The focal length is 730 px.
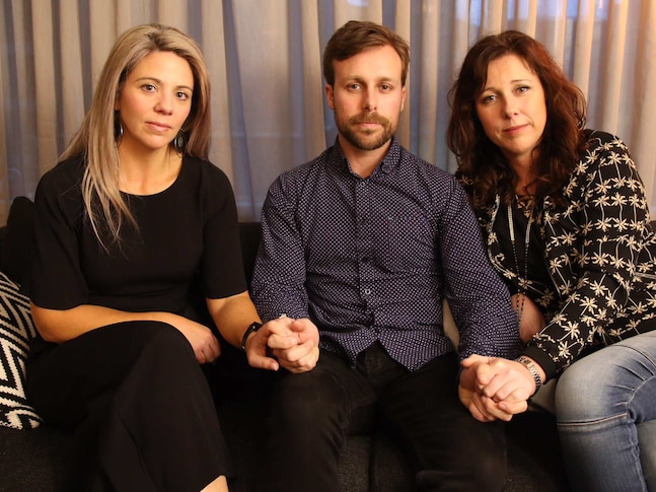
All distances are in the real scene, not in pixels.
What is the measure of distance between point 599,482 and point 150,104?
3.97 feet

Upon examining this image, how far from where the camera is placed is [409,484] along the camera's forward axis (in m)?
1.44

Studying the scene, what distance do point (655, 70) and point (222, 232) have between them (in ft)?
4.34

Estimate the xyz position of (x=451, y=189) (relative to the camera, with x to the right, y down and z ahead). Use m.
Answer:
(0.30, -0.14, 1.76)

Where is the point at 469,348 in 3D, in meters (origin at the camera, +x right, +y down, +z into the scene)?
(0.31, 0.23, 1.59)

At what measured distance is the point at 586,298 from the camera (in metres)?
1.53

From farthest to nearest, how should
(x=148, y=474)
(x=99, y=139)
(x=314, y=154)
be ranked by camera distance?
(x=314, y=154) → (x=99, y=139) → (x=148, y=474)

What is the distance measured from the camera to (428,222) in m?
1.75

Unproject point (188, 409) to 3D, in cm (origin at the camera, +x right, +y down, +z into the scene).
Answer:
(-26, 30, 137)

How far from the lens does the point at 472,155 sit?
5.99ft

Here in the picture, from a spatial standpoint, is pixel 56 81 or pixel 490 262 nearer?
pixel 490 262

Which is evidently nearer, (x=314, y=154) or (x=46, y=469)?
(x=46, y=469)

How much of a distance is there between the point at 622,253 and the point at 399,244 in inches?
19.7

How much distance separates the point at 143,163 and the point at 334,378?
666 millimetres

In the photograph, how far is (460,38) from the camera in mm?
2077

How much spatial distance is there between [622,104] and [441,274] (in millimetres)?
859

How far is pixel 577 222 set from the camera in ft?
5.36

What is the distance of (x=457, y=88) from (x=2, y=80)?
1.39 metres

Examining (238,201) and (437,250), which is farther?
(238,201)

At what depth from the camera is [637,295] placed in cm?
162

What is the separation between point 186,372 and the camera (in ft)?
4.61

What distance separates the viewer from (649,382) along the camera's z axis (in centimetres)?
143

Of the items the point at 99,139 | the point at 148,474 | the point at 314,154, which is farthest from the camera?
the point at 314,154
